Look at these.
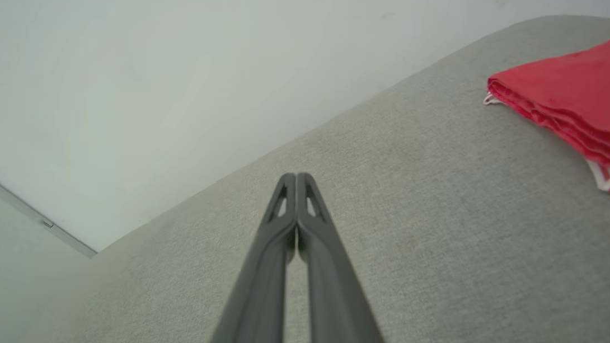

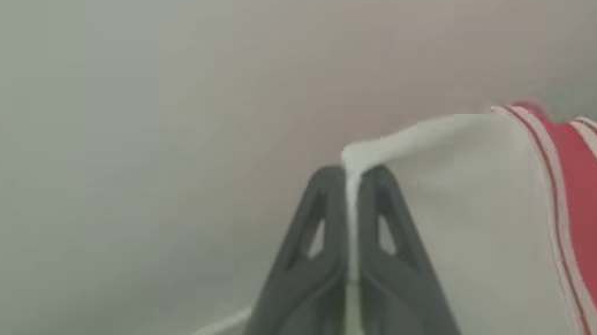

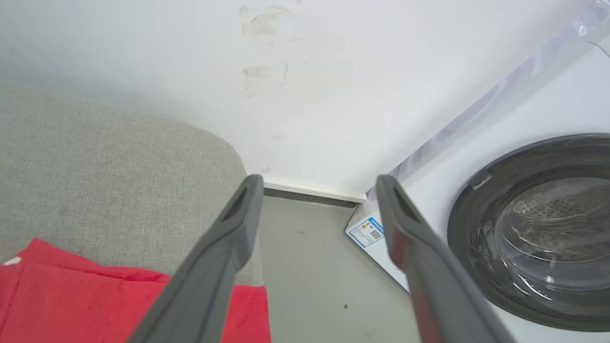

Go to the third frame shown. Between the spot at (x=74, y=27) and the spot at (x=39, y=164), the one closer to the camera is the spot at (x=39, y=164).
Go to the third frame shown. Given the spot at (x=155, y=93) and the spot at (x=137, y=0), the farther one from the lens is the spot at (x=155, y=93).
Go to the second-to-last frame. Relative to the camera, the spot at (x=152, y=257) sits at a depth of 50.8 cm.
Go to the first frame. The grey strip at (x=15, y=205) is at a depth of 81.3 cm.
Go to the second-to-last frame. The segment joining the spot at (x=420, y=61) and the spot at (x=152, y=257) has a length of 28.2 cm.
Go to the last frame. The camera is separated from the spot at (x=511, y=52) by 54.6 cm.
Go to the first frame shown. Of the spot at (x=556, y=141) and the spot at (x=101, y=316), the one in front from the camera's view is the spot at (x=556, y=141).
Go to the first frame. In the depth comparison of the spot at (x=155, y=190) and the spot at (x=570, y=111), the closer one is the spot at (x=570, y=111).
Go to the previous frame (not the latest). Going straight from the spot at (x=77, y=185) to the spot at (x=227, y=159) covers 11.3 cm.
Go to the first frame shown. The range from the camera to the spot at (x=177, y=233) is 43.6 cm.
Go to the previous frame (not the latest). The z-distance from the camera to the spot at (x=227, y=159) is 45.9 cm.
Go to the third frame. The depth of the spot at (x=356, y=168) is 78.1 cm.
